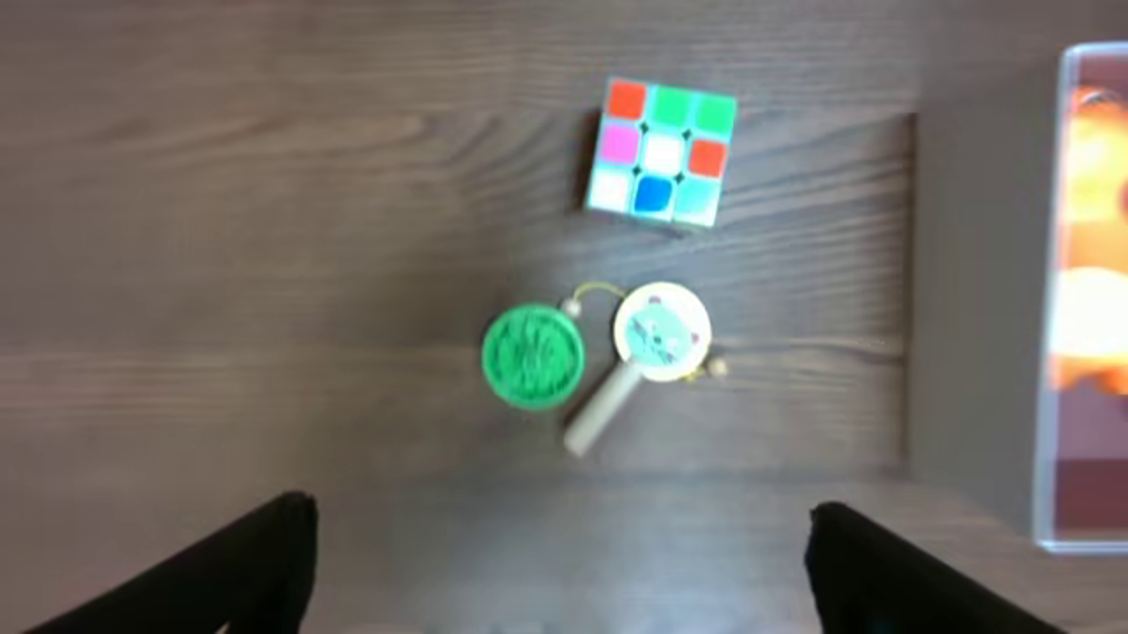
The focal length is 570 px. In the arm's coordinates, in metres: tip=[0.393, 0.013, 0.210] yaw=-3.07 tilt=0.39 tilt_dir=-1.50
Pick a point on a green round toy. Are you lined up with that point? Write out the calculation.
Green round toy: at (534, 344)
Where the gripper would land: (565, 359)
Offset right in the picture ≈ -0.016 m
Offset up in the picture ≈ 0.007 m
Picture right, in the arm's axes = (cos(yaw), sin(yaw)) = (cos(-3.07), sin(-3.07)) = (-0.997, -0.072)
Picture up, in the arm's axes = (-sin(yaw), cos(yaw)) = (0.072, -0.997)
Move = offset right * picture right + offset up * picture up = -0.016 * (-0.997, -0.072) + 0.007 * (0.072, -0.997) = (0.016, -0.006) m
Goal = tip + move = (0.393, 0.013) + (0.016, -0.006) = (0.409, 0.007) m
Length of the move = sqrt(0.016^2 + (-0.006)^2) = 0.017 m
Lined up (within 0.02 m)? 0.017 < 0.02, so yes
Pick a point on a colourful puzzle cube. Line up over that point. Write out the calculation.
Colourful puzzle cube: at (667, 124)
Where the gripper would land: (565, 359)
Offset right in the picture ≈ 0.042 m
Offset up in the picture ≈ 0.105 m
Picture right, in the arm's axes = (cos(yaw), sin(yaw)) = (cos(-3.07), sin(-3.07)) = (-0.997, -0.072)
Picture up, in the arm's axes = (-sin(yaw), cos(yaw)) = (0.072, -0.997)
Move = offset right * picture right + offset up * picture up = 0.042 * (-0.997, -0.072) + 0.105 * (0.072, -0.997) = (-0.034, -0.108) m
Goal = tip + move = (0.393, 0.013) + (-0.034, -0.108) = (0.359, -0.095) m
Length of the move = sqrt((-0.034)^2 + (-0.108)^2) = 0.113 m
Lined up before the move (within 0.02 m)? 0.113 >= 0.02, so no
